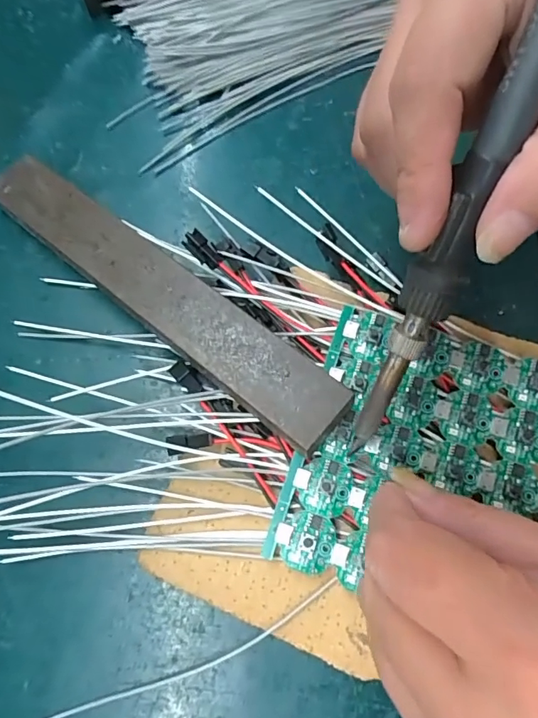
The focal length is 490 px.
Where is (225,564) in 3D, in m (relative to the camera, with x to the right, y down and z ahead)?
(-0.017, 0.082, 0.195)

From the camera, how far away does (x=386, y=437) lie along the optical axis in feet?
0.640

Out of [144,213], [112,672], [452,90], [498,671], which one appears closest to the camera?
[498,671]

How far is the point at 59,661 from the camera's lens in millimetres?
190

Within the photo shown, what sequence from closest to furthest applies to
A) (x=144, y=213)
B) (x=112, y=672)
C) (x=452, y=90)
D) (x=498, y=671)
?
(x=498, y=671) → (x=452, y=90) → (x=112, y=672) → (x=144, y=213)

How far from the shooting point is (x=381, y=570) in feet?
0.424

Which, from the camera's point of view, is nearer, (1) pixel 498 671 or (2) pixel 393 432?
(1) pixel 498 671

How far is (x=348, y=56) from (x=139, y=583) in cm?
29.9

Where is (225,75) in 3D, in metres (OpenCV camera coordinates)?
(-0.025, -0.160, 0.282)

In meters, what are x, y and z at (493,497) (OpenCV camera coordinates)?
(0.086, 0.053, 0.184)

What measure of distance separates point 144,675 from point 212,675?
0.026 m

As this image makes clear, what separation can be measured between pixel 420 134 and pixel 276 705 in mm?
197

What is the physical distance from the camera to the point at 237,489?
20.4 centimetres

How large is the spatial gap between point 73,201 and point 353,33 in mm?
190

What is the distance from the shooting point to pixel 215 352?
200 mm

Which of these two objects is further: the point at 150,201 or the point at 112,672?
the point at 150,201

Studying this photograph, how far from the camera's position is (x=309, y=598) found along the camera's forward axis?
0.188 meters

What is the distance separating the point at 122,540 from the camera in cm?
19.7

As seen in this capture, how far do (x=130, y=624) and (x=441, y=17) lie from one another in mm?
226

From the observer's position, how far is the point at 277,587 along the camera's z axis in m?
0.191

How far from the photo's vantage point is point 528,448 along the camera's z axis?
0.616ft

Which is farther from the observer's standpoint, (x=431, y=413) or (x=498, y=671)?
(x=431, y=413)
